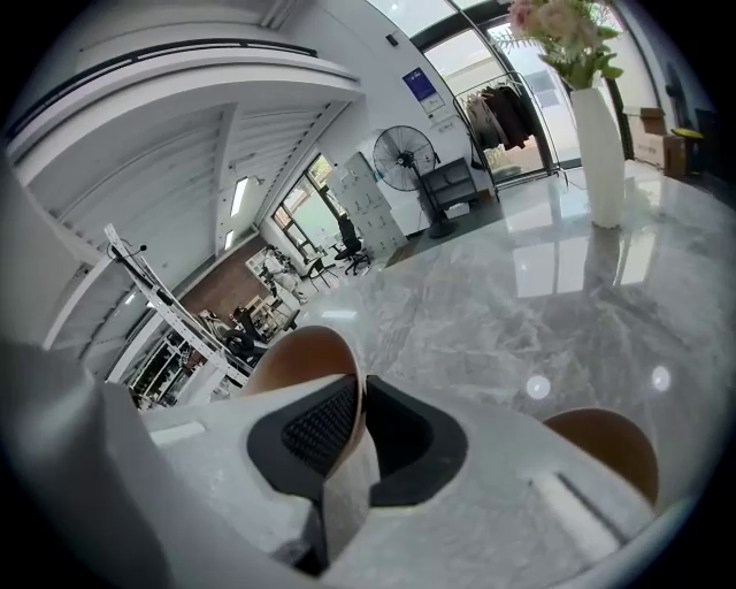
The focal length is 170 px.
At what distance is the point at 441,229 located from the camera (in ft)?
7.326

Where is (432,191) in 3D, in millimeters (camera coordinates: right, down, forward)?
(1130, -1604, 2492)

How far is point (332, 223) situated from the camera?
446.2 centimetres

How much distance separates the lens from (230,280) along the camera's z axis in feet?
14.872

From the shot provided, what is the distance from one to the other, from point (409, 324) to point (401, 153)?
228.1cm

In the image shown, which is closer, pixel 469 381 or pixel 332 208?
pixel 469 381

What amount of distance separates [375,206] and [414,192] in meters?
0.758

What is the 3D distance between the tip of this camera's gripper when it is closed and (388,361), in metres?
0.155

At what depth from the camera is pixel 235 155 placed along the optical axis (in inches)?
73.62

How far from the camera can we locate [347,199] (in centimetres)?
301.3

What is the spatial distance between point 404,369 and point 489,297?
160 millimetres

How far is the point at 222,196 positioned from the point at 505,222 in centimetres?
401.5

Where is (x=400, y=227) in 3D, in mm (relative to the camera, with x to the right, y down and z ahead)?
(639, -1077, 2832)

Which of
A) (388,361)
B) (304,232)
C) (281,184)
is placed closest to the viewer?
(388,361)

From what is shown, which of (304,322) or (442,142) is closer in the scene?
(304,322)

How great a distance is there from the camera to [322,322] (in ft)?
1.548

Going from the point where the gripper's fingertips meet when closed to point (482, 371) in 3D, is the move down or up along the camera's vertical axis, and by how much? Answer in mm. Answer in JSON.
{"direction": "down", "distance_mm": 35}

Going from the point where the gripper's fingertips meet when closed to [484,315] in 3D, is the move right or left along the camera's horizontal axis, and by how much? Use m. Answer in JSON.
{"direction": "right", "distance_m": 0.169}

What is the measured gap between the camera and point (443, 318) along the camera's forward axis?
24.6cm

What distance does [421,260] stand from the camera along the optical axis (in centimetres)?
40.8

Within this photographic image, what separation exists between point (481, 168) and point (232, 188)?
4.159m

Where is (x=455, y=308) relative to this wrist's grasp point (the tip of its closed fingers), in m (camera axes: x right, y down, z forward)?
(0.147, -0.025, 0.138)

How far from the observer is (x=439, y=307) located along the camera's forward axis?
0.872 ft

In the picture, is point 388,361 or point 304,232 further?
point 304,232

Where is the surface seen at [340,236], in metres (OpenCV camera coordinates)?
(-0.572, -1.386, 4.335)

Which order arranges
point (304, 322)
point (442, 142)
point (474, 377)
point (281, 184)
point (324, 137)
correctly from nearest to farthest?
point (474, 377) < point (304, 322) < point (442, 142) < point (324, 137) < point (281, 184)

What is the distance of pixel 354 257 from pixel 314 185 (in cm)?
213.5
